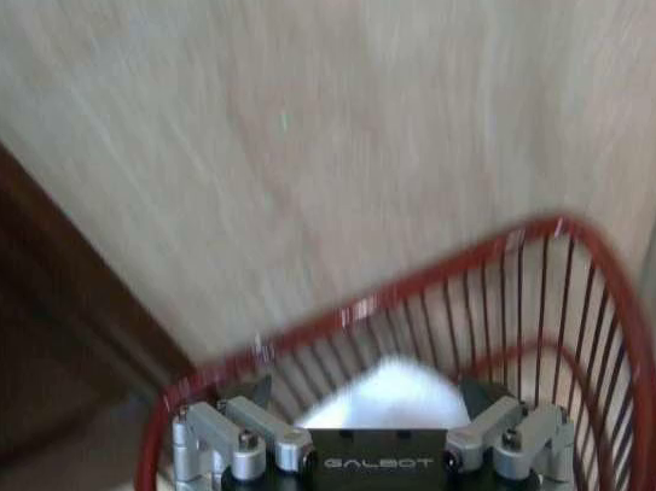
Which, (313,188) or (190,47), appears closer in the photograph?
(190,47)

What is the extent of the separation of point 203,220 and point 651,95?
0.356m

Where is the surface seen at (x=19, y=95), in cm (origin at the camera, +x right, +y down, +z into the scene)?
(-19.1, -7.0, 25.4)

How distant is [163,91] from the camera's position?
0.851ft

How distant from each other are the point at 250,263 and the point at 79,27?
0.168 m

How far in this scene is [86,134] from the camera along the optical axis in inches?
10.63

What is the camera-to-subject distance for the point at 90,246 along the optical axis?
31.6 centimetres

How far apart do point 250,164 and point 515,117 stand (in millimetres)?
199

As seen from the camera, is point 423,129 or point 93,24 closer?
point 93,24

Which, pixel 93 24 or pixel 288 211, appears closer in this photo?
pixel 93 24

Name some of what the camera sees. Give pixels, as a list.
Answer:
- towel (381,398)

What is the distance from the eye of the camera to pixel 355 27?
0.821 feet

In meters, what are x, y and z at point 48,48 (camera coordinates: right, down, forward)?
(-0.165, -0.087, 0.241)

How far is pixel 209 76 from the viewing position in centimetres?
25.7

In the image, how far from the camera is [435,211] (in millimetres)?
329

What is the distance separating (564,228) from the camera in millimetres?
301

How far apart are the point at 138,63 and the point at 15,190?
114 mm

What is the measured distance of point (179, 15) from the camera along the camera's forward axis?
0.238m
